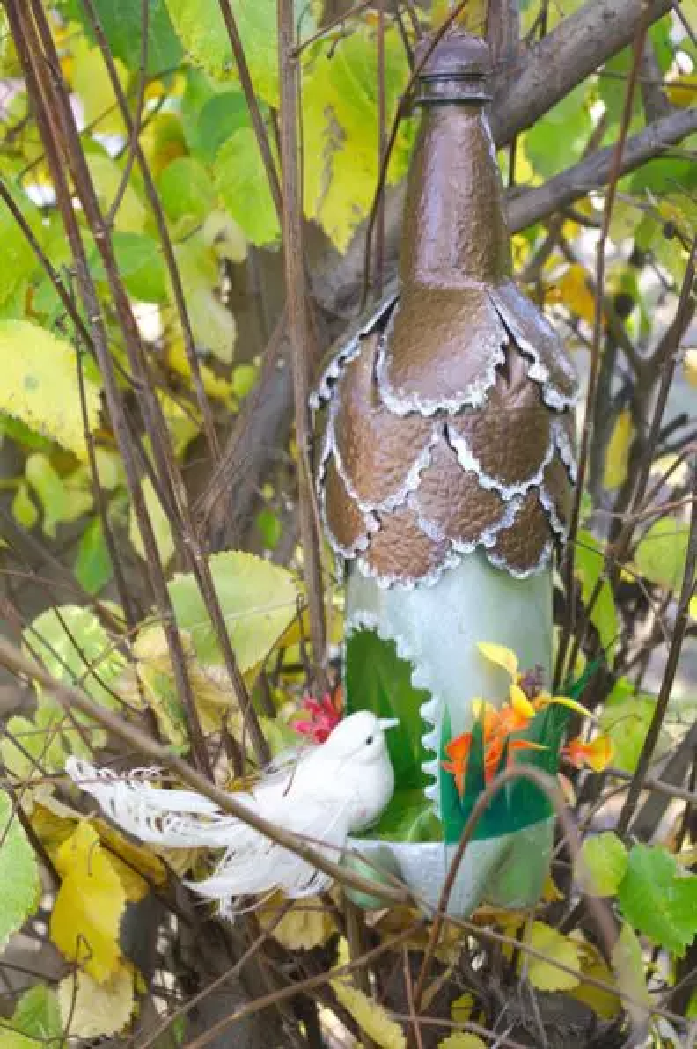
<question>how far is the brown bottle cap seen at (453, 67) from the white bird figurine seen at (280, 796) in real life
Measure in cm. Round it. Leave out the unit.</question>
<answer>29</answer>
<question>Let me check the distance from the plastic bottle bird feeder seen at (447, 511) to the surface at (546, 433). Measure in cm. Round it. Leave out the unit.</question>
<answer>5</answer>
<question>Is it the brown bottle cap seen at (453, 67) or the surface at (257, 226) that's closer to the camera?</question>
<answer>brown bottle cap seen at (453, 67)</answer>
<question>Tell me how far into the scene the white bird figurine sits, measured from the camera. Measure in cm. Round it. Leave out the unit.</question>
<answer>84</answer>
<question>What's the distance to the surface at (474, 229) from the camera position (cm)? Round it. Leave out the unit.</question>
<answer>84</answer>
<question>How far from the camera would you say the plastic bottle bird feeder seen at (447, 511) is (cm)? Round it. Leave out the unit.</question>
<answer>83</answer>
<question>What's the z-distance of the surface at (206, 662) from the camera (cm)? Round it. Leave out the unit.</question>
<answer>94</answer>
